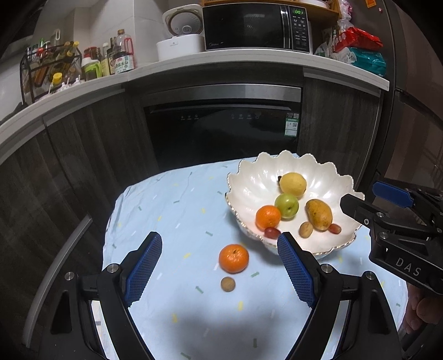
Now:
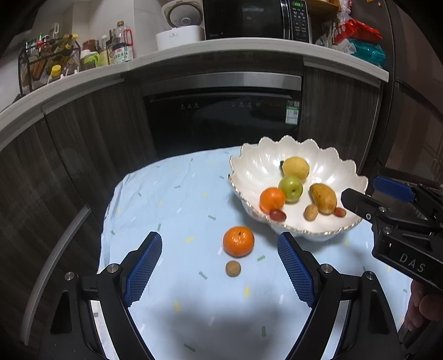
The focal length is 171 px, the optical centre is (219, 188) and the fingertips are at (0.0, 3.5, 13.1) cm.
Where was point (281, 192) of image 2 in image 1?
[276, 210]
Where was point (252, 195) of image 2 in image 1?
[249, 211]
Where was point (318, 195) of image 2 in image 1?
[314, 213]
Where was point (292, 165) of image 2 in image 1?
[289, 181]
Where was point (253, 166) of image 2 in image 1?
[250, 182]
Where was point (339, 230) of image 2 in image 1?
[331, 250]
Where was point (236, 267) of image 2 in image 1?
[231, 283]
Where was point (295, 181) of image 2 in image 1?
[291, 199]
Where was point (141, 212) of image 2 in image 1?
[141, 227]
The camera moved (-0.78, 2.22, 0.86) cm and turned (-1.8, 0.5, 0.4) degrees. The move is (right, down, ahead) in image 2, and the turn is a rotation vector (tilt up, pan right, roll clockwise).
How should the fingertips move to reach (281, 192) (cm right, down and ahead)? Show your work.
Same point in image 1: (276, 210)
Lens distortion: too large to triangulate
Estimated depth ≈ 27.5 cm
Right of the camera ≈ 10.4 cm
Down from the camera ≈ 0.7 cm
From the fingertips = (right, down, depth) - fingertips = (10.4, 0.7, 27.5) - (0.0, 3.5, 13.1) = (10.4, -2.8, 14.4) cm
Is that point where the fingertips would close? no
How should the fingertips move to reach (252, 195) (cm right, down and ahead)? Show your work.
Same point in image 1: (249, 211)
Lens distortion: too large to triangulate
Estimated depth ≈ 32.3 cm
Right of the camera = (x - centre x) · depth / focal length = (252 - 219) · 32.3 / 171 = 6.2 cm
Down from the camera = (y - centre y) · depth / focal length = (195 - 188) · 32.3 / 171 = 1.3 cm
From the fingertips = (right, down, depth) - fingertips = (6.2, 1.3, 32.3) - (0.0, 3.5, 13.1) = (6.2, -2.2, 19.2) cm
Is that point where the fingertips would close? no
